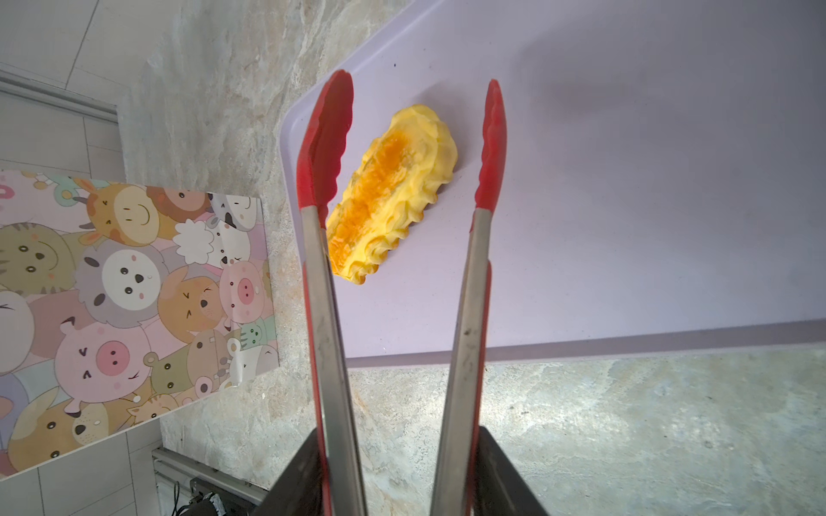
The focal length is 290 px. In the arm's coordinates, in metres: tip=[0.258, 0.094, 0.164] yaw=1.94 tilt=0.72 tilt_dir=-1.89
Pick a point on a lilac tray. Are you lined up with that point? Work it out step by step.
Lilac tray: at (658, 241)
Where the gripper would land if lowered vertically: (394, 445)
Error right in the image ≈ 0.086 m
Error up in the image ≈ 0.067 m
Image right, in the arm's axes = (cos(yaw), sin(yaw)) = (cos(1.94), sin(1.94)) = (-0.361, 0.933)
Image up, in the arm's axes = (-sin(yaw), cos(yaw)) = (-0.933, -0.361)
Move = error right * image right + error up * image up = 0.086 * (-0.361, 0.933) + 0.067 * (-0.933, -0.361) = (-0.094, 0.056) m
Target = tip + move = (0.258, 0.094) + (-0.094, 0.056) = (0.164, 0.150) m
Distance to move = sqrt((-0.094)^2 + 0.056^2) = 0.109 m
Lined up (within 0.02 m)? 0.109 >= 0.02, so no
